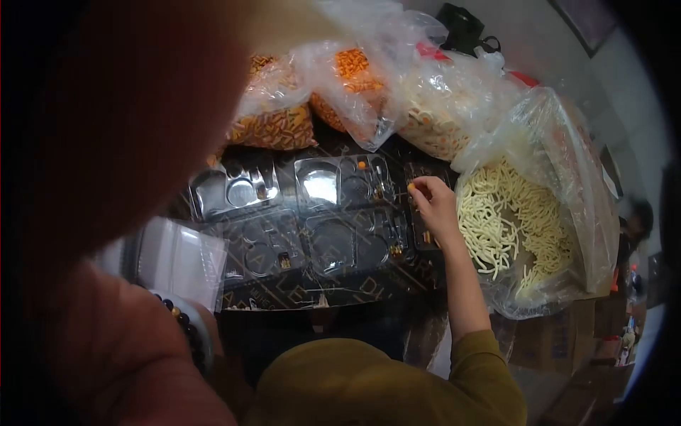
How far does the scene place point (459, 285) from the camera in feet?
1.045

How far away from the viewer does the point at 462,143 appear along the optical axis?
458 millimetres

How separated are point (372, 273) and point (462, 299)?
0.588 ft

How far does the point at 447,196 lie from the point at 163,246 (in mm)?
564

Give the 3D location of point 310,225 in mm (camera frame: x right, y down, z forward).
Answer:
(-65, 19, 413)

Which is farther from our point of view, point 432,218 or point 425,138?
point 425,138

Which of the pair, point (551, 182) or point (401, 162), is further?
point (401, 162)

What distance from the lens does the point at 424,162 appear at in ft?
1.638

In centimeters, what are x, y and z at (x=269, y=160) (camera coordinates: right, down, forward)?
(-15.6, -11.5, 41.8)

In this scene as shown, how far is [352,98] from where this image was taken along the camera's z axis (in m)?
0.353

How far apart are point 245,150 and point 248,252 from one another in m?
0.216

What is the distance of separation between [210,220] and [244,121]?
205mm

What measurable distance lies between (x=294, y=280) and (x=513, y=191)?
0.611 metres

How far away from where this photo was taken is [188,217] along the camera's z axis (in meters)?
0.364

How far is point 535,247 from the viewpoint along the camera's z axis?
44.7 cm

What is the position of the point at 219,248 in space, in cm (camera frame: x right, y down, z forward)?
(-24.4, 6.3, 37.0)

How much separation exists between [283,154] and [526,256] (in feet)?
2.328

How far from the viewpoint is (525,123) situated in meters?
0.312

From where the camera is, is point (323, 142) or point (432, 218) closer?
point (432, 218)

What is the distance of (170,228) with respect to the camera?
35.3 cm

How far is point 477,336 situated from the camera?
0.912 ft
